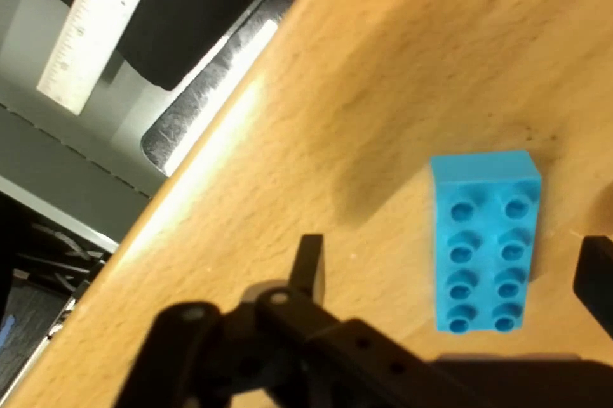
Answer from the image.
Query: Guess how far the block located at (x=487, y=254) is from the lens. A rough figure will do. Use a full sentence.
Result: The depth of the block located at (x=487, y=254) is 15 centimetres.
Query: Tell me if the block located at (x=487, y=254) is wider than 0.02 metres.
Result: yes
